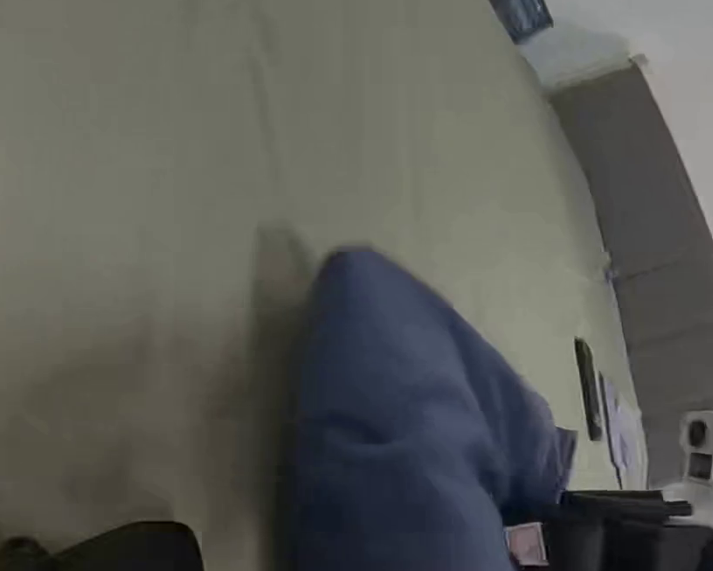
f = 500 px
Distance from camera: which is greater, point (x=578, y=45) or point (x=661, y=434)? Point (x=578, y=45).
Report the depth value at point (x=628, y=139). About 1129 mm.
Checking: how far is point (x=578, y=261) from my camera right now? About 778 mm.
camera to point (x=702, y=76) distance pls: About 1279 mm.
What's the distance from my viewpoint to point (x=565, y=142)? About 1166 mm.
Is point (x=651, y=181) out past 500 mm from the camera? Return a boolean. True
